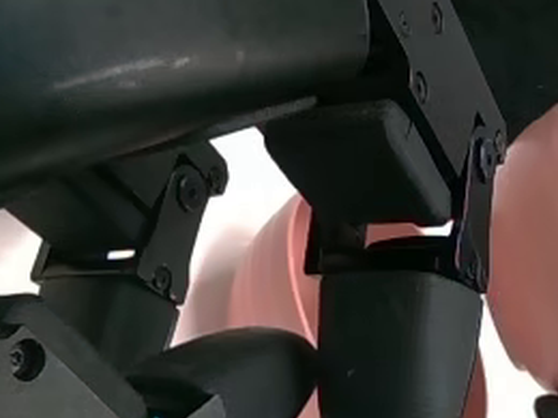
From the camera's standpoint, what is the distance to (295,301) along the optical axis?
27.5cm

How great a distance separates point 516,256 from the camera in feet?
0.84

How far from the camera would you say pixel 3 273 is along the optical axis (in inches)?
10.12

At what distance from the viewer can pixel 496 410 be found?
0.46 metres

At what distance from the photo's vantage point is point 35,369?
9.1cm
